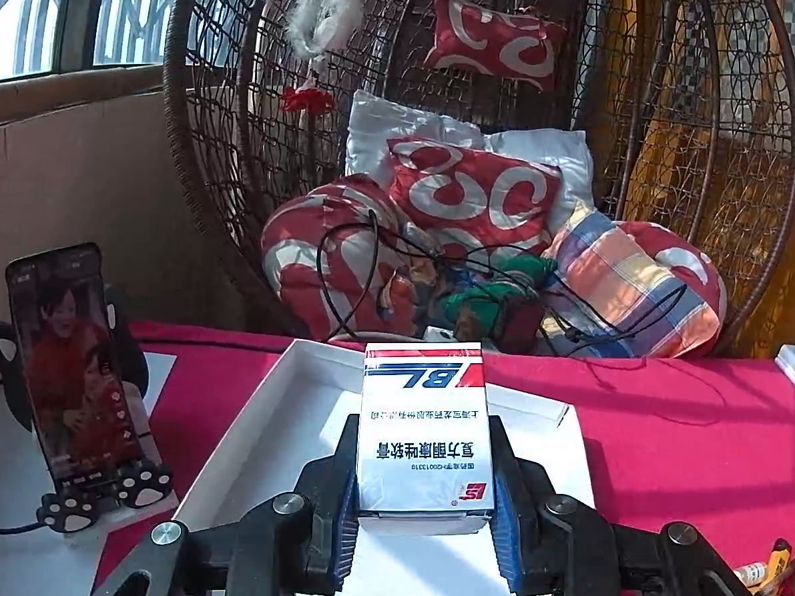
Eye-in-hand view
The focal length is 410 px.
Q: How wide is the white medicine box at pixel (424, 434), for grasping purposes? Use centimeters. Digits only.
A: 3.2
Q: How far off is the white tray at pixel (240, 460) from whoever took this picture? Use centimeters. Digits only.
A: 26.5
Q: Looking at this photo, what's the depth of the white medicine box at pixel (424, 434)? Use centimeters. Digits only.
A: 9.6
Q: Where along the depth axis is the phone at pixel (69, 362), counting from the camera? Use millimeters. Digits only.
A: 185
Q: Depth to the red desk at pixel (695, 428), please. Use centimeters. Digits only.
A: 38.7
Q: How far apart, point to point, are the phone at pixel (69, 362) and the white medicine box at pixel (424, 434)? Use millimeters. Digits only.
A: 236
